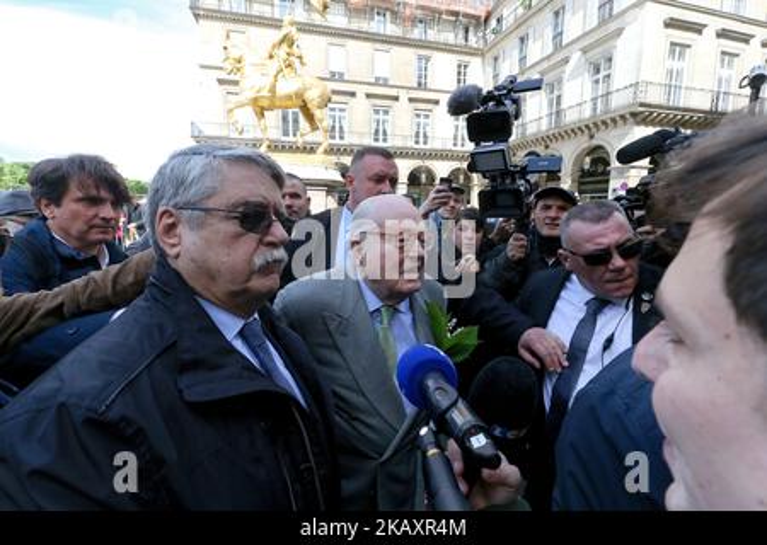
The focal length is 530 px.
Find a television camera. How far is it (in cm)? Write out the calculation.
Location: (495, 145)
Edges: (488, 91), (515, 218)
Apparent size = sqrt((515 - 488)^2 + (218 - 91)^2) = 130 px
Physical size ≈ 45.0 cm
Depth = focal length * physical size / apparent size = 530 * 45.0 / 130 = 183.5 cm
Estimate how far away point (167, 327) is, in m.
0.858
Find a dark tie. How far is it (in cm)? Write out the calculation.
Location: (573, 367)
Edges: (549, 436), (597, 298)
Apparent size = sqrt((597 - 549)^2 + (436 - 298)^2) = 146 px
Physical size ≈ 37.6 cm
Depth = focal length * physical size / apparent size = 530 * 37.6 / 146 = 136.5 cm
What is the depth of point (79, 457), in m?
0.740
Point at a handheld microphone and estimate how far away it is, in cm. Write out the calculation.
Location: (445, 402)
Edges: (408, 349), (493, 467)
Apparent size = sqrt((493 - 408)^2 + (467 - 349)^2) = 145 px
Physical size ≈ 21.3 cm
Depth = focal length * physical size / apparent size = 530 * 21.3 / 145 = 77.9 cm
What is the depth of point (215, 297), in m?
0.954
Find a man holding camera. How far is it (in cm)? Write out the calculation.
Location: (530, 244)
Edges: (498, 290), (568, 191)
Apparent size = sqrt((568 - 498)^2 + (290 - 191)^2) = 121 px
Physical size ≈ 45.1 cm
Depth = focal length * physical size / apparent size = 530 * 45.1 / 121 = 197.5 cm
